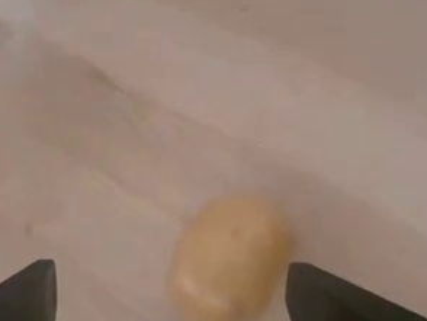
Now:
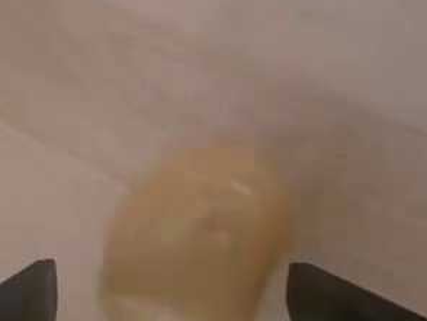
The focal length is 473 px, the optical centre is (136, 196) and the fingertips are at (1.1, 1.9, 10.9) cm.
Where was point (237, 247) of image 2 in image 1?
[251, 260]
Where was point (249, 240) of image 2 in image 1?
[259, 257]
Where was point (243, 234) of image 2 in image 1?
[255, 253]
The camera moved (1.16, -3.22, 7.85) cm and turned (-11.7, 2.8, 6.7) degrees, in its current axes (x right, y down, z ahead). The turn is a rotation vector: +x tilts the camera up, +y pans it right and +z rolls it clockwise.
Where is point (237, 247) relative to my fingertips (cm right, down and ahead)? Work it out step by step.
Same point in image 1: (251, 260)
Lens distortion: small
Corrected for the turn = (251, 260) rotated by (11.7, -2.8, -6.7) degrees = (227, 151)
Shift in y = 151 - 247 = -96 px
Pixels from centre = 151 - 196 = -45 px
Depth = (focal length · move down - pixels from centre · move ahead) / shift = (473 · (-3.22) - (-45) · 7.85) / (-96) = (-1523.06 - (-353.25)) / (-96) = -1169.81 / (-96) = 12.2 cm
Right of the camera = (x - centre x) · depth / focal length = (237 - 136) · 12.2 / 473 = 2.6 cm
Down from the camera = (y - centre y) · depth / focal length = (247 - 196) · 12.2 / 473 = 1.3 cm
From the fingertips = (right, down, depth) - fingertips = (2.6, 1.3, 12.2) - (1.1, 1.9, 10.9) = (1.5, -0.6, 1.3) cm
Between the fingers? maybe
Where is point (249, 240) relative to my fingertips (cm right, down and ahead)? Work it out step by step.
Same point in image 1: (259, 257)
Lens distortion: small
Corrected for the turn = (259, 257) rotated by (11.7, -2.8, -6.7) degrees = (235, 147)
Shift in y = 147 - 240 = -93 px
Pixels from centre = 147 - 196 = -49 px
Depth = (focal length · move down - pixels from centre · move ahead) / shift = (473 · (-3.22) - (-49) · 7.85) / (-93) = (-1523.06 - (-384.65)) / (-93) = -1138.41 / (-93) = 12.2 cm
Right of the camera = (x - centre x) · depth / focal length = (249 - 136) · 12.2 / 473 = 2.9 cm
Down from the camera = (y - centre y) · depth / focal length = (240 - 196) · 12.2 / 473 = 1.1 cm
From the fingertips = (right, down, depth) - fingertips = (2.9, 1.1, 12.2) - (1.1, 1.9, 10.9) = (1.8, -0.8, 1.3) cm
Between the fingers? no
